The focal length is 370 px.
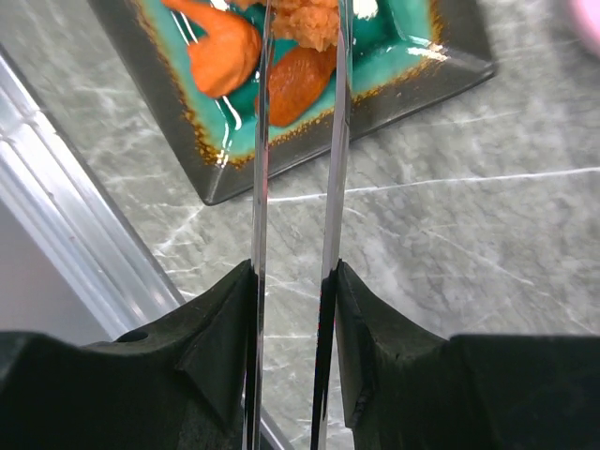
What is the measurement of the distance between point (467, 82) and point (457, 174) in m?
0.064

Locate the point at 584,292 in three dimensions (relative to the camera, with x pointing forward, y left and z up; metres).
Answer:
(0.269, -0.205, -0.052)

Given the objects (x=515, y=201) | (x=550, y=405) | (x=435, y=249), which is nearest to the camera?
(x=550, y=405)

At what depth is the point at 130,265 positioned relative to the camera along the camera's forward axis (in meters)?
0.327

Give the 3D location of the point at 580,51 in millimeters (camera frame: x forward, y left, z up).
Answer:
(218, -163, 103)

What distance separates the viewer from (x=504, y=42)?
222 millimetres

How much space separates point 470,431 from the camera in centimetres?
3.1

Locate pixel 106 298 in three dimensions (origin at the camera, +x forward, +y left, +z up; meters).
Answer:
(0.344, 0.188, -0.071)

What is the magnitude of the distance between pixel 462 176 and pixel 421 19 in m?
0.104

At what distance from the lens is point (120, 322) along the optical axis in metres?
0.351

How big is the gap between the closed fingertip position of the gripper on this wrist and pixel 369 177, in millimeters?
136

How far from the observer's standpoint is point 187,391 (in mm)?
67

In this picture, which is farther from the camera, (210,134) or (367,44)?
(210,134)

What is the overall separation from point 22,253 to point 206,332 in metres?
0.357

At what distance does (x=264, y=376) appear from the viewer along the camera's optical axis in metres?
0.347

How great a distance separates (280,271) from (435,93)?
17.5cm

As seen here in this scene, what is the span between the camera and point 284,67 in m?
0.225

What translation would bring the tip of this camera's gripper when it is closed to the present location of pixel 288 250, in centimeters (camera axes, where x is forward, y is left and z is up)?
(14.7, 1.0, -0.4)

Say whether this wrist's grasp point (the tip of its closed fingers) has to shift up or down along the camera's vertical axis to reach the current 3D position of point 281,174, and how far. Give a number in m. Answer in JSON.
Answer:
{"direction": "up", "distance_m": 0.054}

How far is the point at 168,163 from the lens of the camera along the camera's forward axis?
0.287 meters

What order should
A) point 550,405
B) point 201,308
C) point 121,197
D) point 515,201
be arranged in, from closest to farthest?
point 550,405 → point 201,308 → point 515,201 → point 121,197

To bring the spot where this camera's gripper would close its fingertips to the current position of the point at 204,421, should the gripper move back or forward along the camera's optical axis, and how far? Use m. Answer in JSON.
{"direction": "back", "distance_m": 0.071}

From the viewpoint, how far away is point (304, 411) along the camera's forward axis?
0.354m

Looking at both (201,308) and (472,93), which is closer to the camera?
(201,308)

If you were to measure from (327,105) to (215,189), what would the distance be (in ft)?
0.320

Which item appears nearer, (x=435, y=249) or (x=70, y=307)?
(x=435, y=249)

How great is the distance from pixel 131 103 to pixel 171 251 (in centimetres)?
12.2
